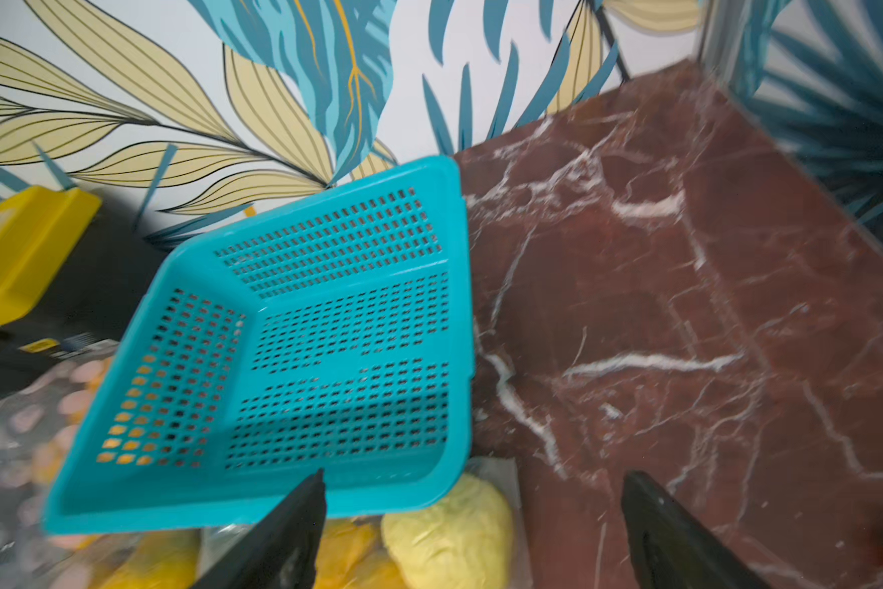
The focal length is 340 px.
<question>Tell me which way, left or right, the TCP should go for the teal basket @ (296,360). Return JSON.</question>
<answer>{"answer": "left"}</answer>
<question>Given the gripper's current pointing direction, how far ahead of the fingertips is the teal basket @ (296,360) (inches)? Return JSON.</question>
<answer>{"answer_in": 10.0}</answer>
